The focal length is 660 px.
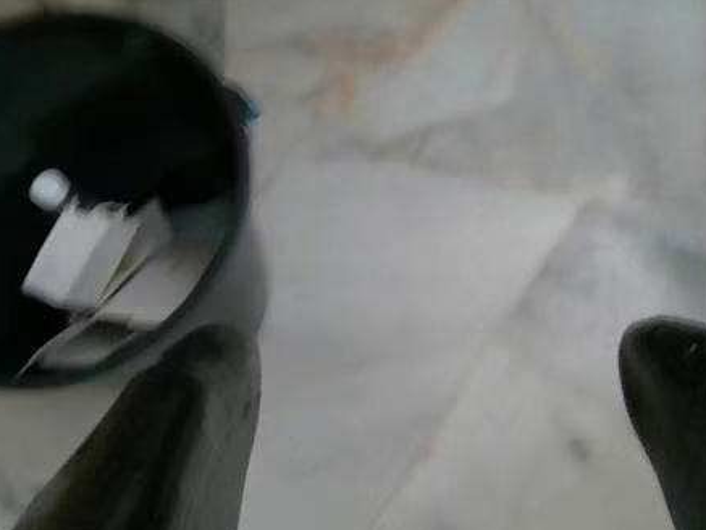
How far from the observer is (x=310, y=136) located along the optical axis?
2.613 ft

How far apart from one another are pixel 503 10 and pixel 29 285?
0.64 m

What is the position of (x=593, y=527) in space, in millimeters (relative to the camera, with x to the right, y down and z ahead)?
(242, 265, 649)

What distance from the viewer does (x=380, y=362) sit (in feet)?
2.31

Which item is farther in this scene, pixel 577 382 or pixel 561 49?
pixel 561 49

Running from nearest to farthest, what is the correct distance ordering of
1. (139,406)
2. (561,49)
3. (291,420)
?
(139,406) < (291,420) < (561,49)

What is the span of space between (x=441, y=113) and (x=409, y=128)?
0.04 m

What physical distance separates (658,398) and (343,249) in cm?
66.1

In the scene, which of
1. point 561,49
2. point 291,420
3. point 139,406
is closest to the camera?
point 139,406

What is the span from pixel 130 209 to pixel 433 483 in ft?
1.36

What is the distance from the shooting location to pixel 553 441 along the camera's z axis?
67.6cm

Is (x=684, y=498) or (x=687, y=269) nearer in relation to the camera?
(x=684, y=498)

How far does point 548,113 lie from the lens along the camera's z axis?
788 mm

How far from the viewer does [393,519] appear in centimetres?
65.1

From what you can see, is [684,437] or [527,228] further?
[527,228]

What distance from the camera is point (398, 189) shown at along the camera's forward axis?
2.509 ft

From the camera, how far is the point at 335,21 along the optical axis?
84.4 centimetres

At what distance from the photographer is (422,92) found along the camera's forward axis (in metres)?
0.81

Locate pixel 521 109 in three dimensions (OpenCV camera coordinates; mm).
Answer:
(199, -186, 792)

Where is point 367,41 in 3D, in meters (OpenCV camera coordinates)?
(0.017, -0.279, 0.833)

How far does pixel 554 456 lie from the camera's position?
0.67m

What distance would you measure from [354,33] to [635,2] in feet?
1.16

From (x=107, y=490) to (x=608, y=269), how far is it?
0.74 m
